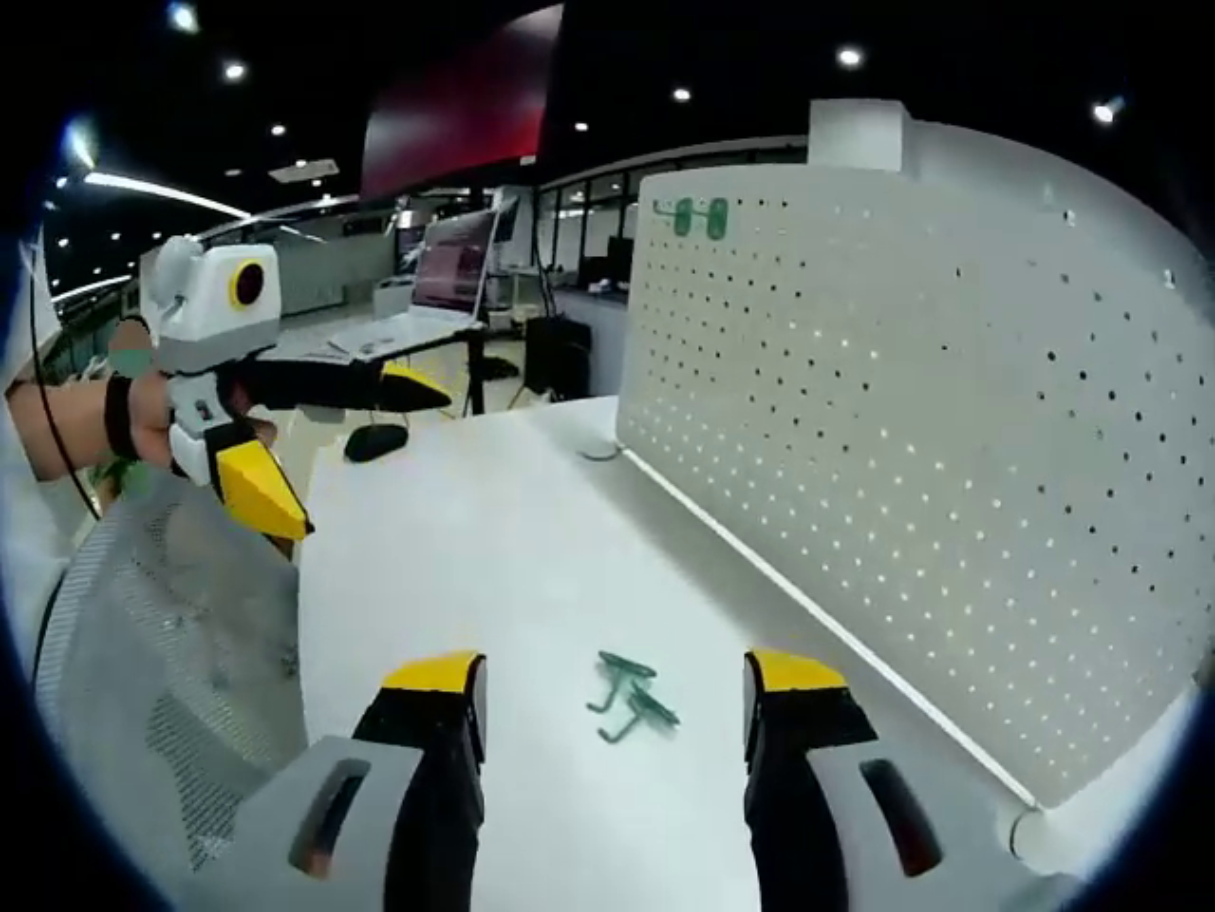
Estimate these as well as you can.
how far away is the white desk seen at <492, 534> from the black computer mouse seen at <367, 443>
The distance is about 25.4 centimetres.
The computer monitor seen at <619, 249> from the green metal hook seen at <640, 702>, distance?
Just about 299.7 centimetres.
